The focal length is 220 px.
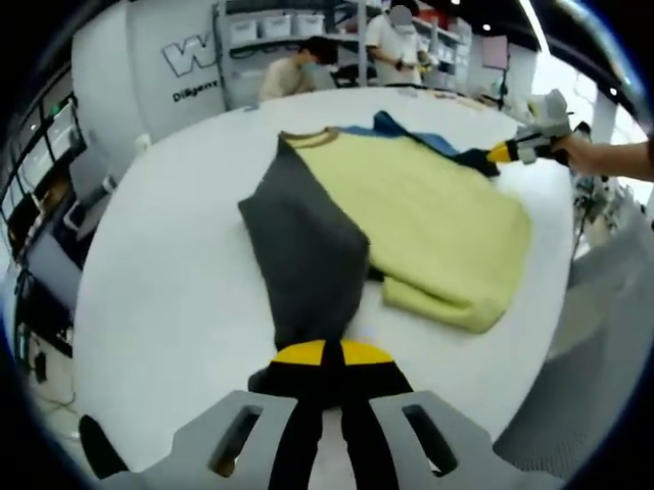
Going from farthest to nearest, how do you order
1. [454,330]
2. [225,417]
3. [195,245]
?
[195,245], [454,330], [225,417]

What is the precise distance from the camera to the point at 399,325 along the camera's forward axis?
16.0 cm

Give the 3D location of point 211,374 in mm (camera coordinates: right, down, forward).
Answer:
(-91, 96, 124)

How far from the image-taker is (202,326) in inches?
6.03

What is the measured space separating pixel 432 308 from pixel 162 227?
0.360 metres

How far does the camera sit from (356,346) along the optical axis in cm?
9.8

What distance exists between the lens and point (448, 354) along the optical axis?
0.137 m

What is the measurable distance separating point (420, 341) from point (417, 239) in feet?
0.299

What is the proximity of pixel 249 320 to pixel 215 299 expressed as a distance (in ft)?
0.142

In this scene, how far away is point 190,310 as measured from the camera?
163mm

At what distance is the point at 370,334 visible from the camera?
0.507 ft

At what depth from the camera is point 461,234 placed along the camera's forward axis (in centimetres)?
19.0

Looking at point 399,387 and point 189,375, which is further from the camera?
point 189,375

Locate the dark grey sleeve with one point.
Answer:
[307,255]

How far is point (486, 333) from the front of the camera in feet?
0.480

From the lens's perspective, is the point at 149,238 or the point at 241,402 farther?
the point at 149,238

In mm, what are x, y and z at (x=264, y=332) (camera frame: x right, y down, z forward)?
(-52, 67, 154)

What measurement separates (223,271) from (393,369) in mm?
184
